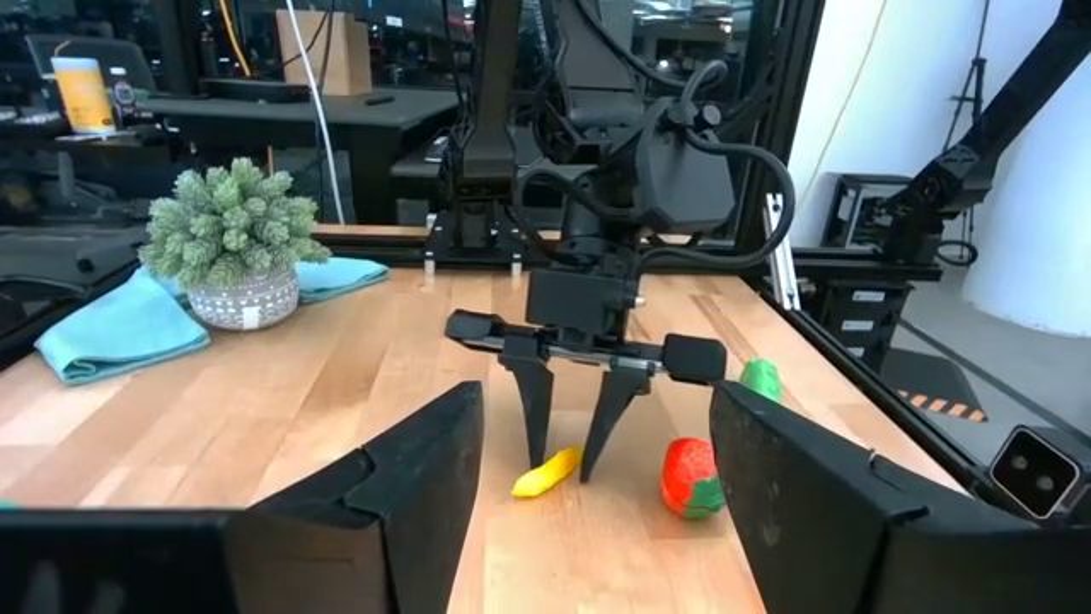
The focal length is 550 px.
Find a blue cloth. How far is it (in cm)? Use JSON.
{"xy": [130, 331], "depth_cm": 47.8}
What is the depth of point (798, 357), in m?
0.541
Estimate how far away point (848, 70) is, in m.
2.876
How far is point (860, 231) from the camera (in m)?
3.309
